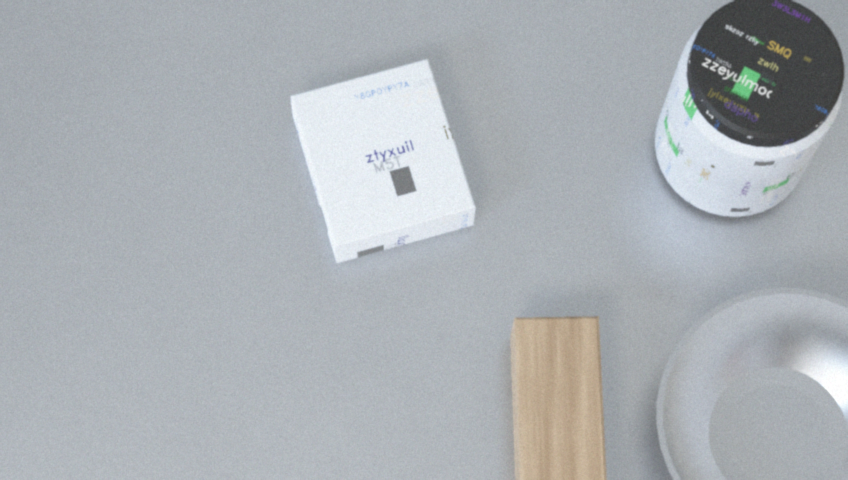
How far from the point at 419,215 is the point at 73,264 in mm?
173

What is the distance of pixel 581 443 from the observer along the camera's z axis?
973 millimetres

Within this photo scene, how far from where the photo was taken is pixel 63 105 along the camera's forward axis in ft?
3.47

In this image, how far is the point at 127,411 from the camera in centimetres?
101.1

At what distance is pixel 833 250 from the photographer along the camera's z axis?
1.04 metres

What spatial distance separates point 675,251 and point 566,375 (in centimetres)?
10.0

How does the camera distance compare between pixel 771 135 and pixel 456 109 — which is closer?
pixel 771 135

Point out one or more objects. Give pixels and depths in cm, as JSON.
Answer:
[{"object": "jar", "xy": [749, 105], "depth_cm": 94.5}]

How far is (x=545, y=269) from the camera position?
3.400 ft

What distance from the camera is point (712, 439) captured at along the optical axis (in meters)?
1.01

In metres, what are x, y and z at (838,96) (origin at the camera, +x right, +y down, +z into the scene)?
(0.187, -0.065, 0.949)

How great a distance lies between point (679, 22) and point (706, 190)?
0.11m

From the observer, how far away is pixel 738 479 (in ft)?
3.29

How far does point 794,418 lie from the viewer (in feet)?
3.32

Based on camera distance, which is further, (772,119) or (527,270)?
(527,270)

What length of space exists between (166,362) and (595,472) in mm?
215

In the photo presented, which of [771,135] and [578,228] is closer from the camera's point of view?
[771,135]

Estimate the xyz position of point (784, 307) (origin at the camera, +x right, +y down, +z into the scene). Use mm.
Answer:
(172, 32, 1001)
